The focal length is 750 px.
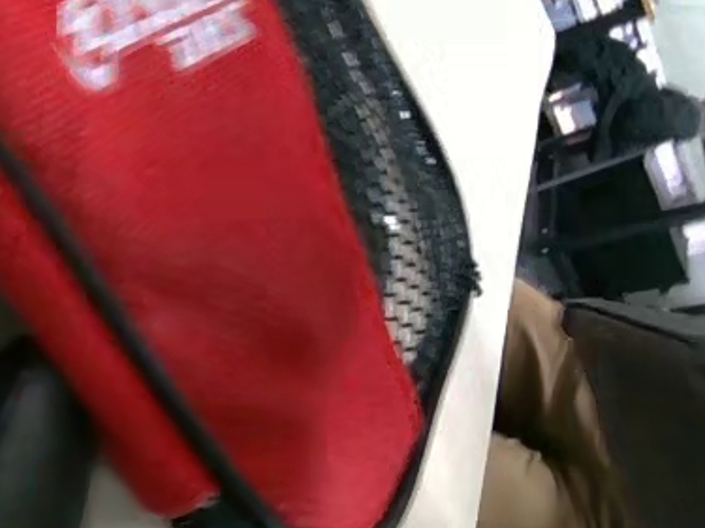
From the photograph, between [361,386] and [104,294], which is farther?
[361,386]

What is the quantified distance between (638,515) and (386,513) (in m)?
0.048

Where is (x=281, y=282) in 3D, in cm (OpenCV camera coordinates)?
(-1.1, 0.3, 11.0)

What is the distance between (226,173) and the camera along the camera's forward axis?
105mm

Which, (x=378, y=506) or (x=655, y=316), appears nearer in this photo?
(x=655, y=316)

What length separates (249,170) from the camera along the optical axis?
110 mm

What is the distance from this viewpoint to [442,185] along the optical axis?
0.208 meters

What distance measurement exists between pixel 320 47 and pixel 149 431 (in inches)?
4.27

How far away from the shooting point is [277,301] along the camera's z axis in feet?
0.355

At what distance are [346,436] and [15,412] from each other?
64 mm

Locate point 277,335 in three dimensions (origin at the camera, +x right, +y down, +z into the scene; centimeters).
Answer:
(-1.1, 1.0, 10.7)

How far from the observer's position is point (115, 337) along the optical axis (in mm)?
79

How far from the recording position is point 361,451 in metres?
0.123

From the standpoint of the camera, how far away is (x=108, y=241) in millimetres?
79

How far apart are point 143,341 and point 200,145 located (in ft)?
0.105

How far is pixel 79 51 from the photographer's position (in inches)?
3.32

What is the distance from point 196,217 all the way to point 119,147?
0.015m

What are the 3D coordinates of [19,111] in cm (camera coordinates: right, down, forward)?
(-3.4, -1.6, 7.3)

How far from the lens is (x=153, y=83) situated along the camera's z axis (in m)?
0.096

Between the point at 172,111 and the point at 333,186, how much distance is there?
4.1cm
